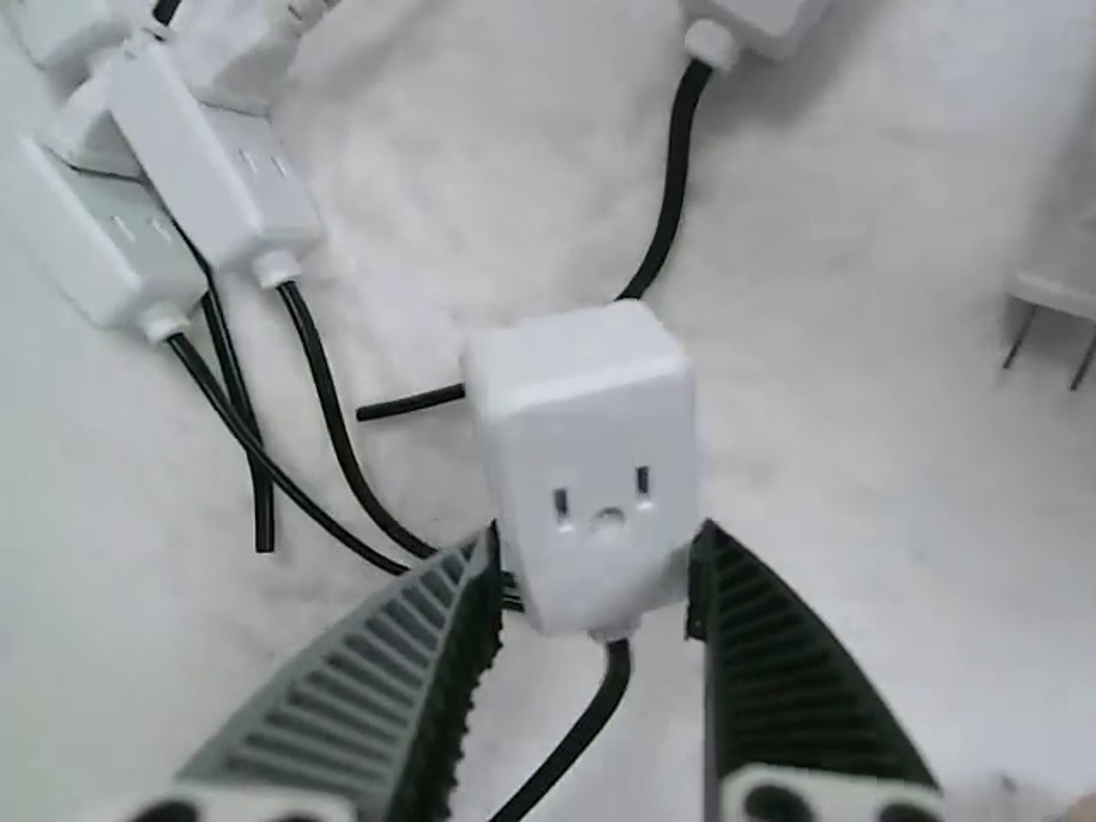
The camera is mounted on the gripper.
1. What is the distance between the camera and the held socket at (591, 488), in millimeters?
117 mm
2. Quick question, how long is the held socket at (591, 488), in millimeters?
53 mm
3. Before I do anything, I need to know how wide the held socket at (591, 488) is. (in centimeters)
3 cm
